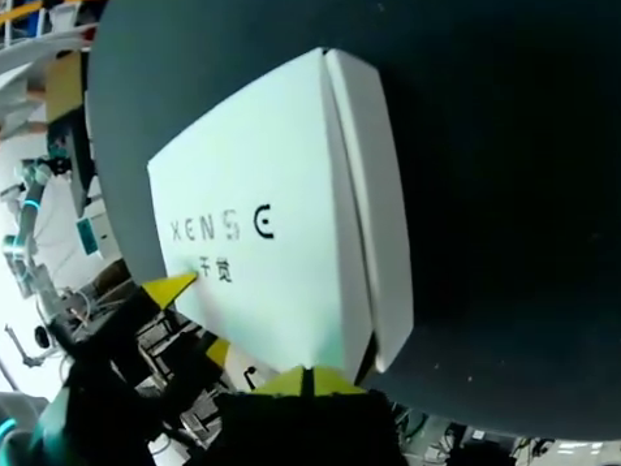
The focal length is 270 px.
### For this image, is pixel [208, 233] less than 300 mm away from the camera? Answer yes or no.
yes

### Are the camera and pixel [512, 296] separated by more than 200 mm? Answer yes or no.
no

### How far is pixel [391, 194] from where the picture was taken? Give it in millimetres. Reply in plain English.
Pixel [391, 194] appears at a camera distance of 112 mm.

### pixel [133, 60] or the narrow white strip @ [370, 203] nearer to camera
Reply in plain English.
Pixel [133, 60] and the narrow white strip @ [370, 203] differ in depth, and the closer of them is the narrow white strip @ [370, 203].

### Pixel [458, 331] — depth? Give it in millimetres. Reply in plain English.
The distance between the lens and pixel [458, 331] is 127 mm.

